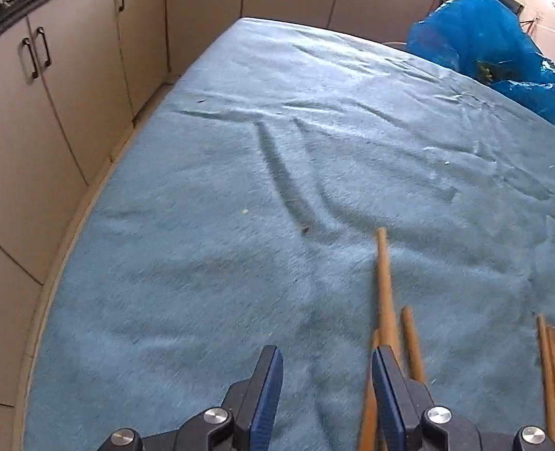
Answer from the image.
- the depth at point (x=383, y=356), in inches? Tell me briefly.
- That's 3.9 inches.
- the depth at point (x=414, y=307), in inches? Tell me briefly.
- That's 6.4 inches.
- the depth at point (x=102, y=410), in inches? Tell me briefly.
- That's 4.6 inches.
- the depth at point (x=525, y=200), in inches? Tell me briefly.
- That's 9.1 inches.
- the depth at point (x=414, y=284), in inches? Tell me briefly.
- That's 6.7 inches.
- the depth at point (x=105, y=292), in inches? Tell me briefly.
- That's 5.9 inches.
